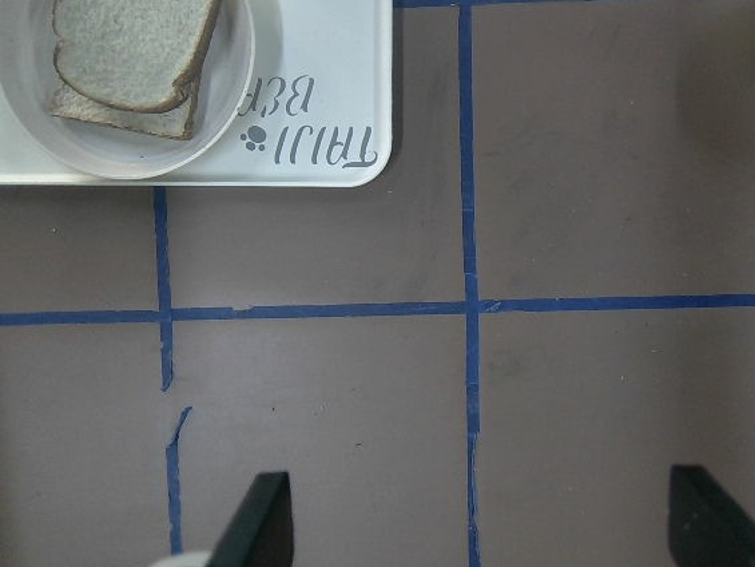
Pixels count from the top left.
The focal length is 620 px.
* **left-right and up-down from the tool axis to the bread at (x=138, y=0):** Left by 22 centimetres; up by 21 centimetres.
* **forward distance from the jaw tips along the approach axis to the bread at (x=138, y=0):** 30 centimetres.
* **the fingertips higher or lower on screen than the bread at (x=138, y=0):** Lower.
